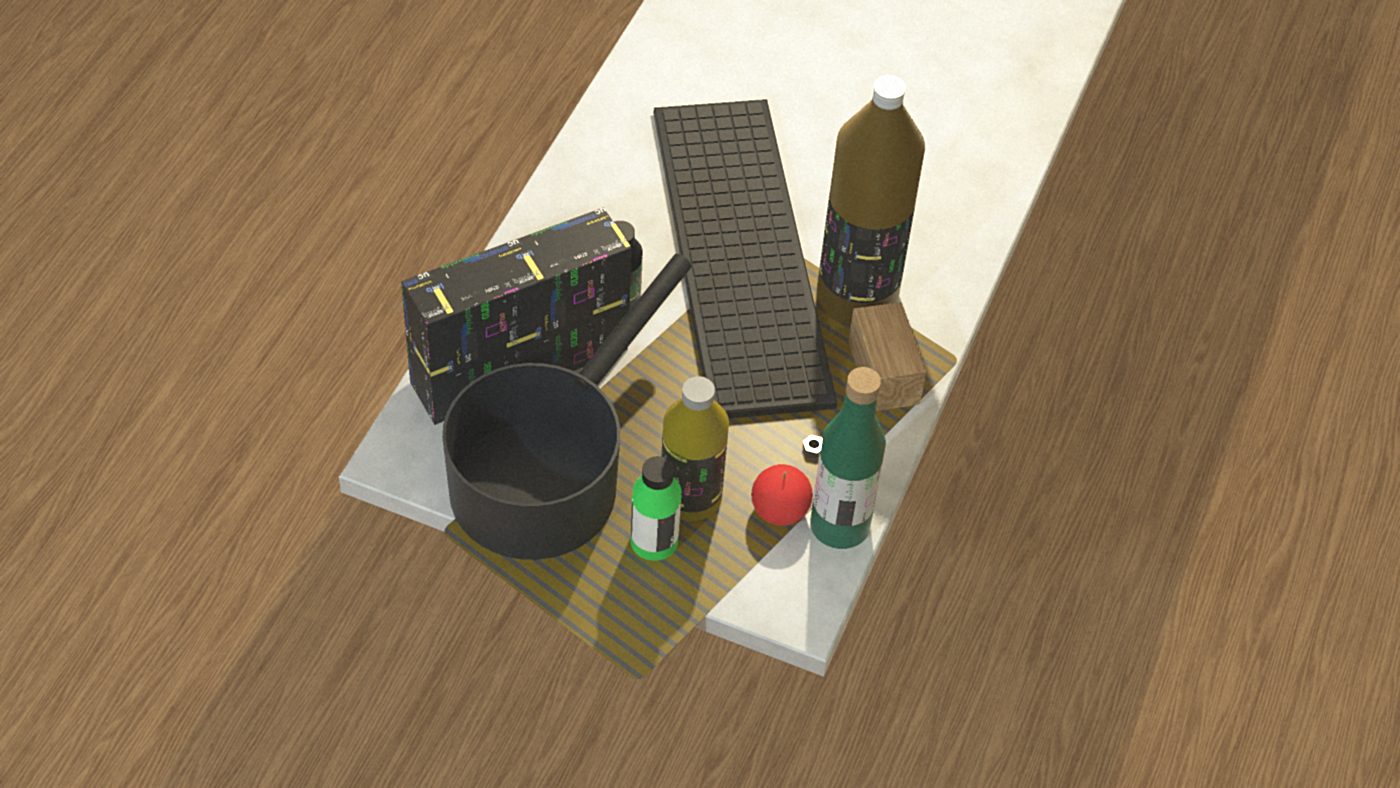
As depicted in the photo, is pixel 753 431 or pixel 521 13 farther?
pixel 521 13

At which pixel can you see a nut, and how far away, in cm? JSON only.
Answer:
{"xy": [809, 450], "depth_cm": 231.1}

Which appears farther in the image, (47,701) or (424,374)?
(47,701)

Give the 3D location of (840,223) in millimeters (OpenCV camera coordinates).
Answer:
(141, -171, 2316)

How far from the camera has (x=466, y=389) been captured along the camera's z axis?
2.231 meters

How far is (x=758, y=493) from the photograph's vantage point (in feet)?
7.337

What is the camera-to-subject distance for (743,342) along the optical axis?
2.386 metres

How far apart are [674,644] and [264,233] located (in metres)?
1.504

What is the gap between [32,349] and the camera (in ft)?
10.842

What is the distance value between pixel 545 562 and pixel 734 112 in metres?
0.625

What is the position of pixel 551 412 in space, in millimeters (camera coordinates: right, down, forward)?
(-149, 19, 2307)

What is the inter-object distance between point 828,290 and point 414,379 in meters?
0.439

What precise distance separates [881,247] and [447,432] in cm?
47.7

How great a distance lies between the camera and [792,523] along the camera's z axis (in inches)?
88.55

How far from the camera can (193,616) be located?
3047 mm

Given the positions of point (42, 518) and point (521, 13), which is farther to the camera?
point (521, 13)

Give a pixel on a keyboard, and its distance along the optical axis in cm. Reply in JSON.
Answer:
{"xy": [743, 259], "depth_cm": 245.5}

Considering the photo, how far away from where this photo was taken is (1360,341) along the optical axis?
3.428m

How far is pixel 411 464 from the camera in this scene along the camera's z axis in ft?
7.516
